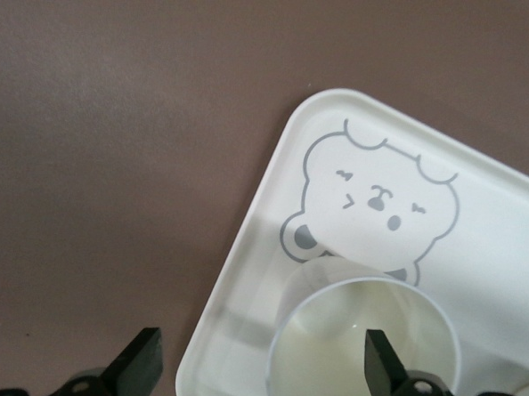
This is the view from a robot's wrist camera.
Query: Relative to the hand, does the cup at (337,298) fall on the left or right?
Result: Going by the photo, right.
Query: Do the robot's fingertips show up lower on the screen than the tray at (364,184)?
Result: Yes.
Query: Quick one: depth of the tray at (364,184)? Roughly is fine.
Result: It's about 21 cm away.
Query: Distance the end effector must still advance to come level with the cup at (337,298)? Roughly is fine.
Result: Roughly 5 cm.
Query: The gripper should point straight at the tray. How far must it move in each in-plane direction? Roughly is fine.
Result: Move 6 cm to the right and 8 cm up.
